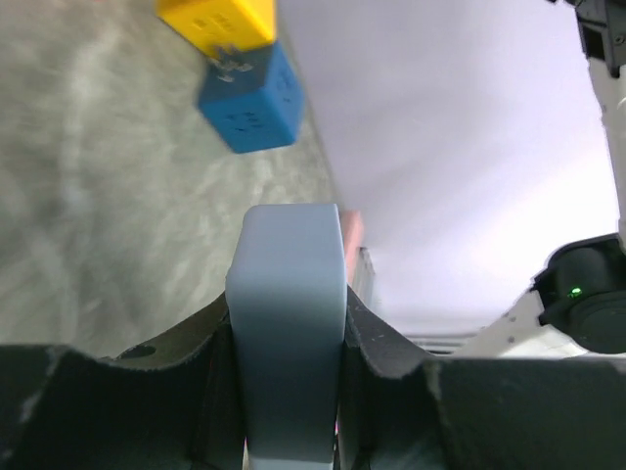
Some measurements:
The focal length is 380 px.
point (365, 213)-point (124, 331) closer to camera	Point (124, 331).
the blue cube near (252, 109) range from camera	0.28 metres.
